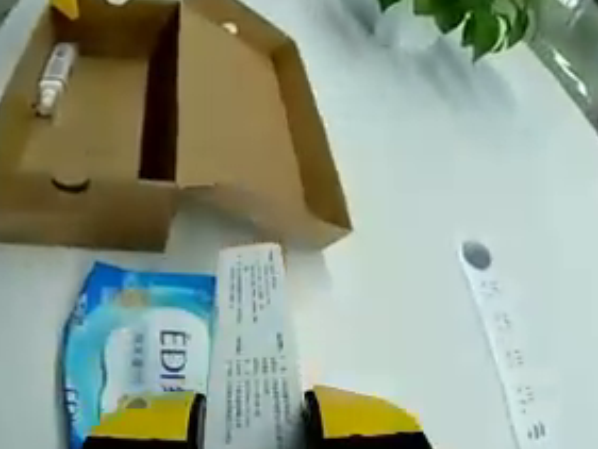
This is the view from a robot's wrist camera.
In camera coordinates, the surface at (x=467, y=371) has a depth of 390 millimeters.
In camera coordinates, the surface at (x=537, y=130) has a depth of 740 millimeters.
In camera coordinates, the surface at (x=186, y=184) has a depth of 310 millimeters.
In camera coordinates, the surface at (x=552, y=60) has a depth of 3570 millimeters.
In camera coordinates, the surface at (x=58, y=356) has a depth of 286 millimeters.
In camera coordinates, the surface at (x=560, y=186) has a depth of 650 millimeters.
